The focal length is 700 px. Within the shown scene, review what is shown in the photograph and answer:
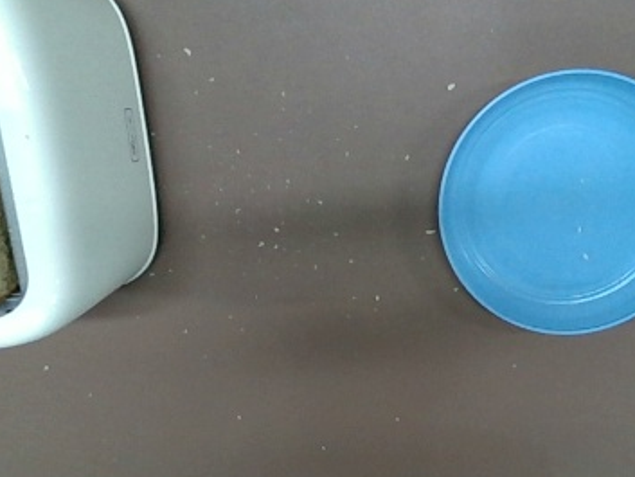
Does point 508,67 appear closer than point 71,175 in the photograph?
No

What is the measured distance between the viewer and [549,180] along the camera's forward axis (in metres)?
0.514

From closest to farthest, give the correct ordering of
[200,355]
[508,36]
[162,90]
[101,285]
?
[101,285], [508,36], [162,90], [200,355]

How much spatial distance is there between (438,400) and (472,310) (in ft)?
0.274

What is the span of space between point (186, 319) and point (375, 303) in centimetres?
15.4

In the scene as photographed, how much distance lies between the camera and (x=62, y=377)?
1.977ft

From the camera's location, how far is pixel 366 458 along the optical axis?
59.3 cm

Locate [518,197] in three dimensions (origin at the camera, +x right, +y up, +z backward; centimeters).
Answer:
(15.3, 3.1, -51.9)

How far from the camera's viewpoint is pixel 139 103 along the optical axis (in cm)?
52.1

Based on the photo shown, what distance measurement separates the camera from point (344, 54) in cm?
51.4

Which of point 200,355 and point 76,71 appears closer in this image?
point 76,71

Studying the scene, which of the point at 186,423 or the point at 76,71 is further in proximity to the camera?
the point at 186,423

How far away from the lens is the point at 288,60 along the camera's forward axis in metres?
0.520

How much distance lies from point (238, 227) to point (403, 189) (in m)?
0.133

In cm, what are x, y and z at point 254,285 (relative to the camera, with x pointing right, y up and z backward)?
(-4.9, -3.7, -56.5)

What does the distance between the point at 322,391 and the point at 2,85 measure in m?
0.335

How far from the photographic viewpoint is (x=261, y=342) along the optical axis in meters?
0.577

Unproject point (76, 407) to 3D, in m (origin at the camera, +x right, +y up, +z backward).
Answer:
(-0.203, -0.143, -0.608)

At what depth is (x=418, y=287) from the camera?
55.1 centimetres

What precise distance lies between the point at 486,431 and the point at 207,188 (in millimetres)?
304

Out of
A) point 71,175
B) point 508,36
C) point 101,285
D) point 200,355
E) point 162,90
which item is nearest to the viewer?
point 71,175

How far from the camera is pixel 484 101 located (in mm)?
511

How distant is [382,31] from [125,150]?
201mm
